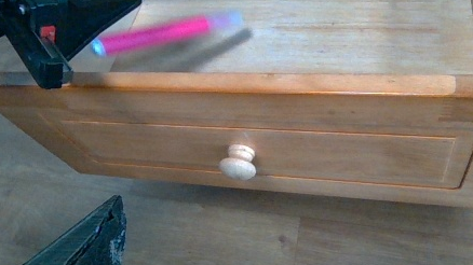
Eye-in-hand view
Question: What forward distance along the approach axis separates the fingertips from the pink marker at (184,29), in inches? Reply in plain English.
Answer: Depth-wise, along the approach, the pink marker at (184,29) lies in front of the fingers by 12 in.

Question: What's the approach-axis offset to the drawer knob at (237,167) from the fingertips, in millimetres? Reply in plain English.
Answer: The approach depth from the fingertips to the drawer knob at (237,167) is about 149 mm.

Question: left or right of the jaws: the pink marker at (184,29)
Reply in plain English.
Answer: Horizontally, the pink marker at (184,29) is offset from the gripper to the left.

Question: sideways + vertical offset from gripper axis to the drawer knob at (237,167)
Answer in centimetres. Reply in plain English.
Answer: The sideways and vertical offset from the gripper's axis to the drawer knob at (237,167) is 2 cm to the left and 10 cm down.

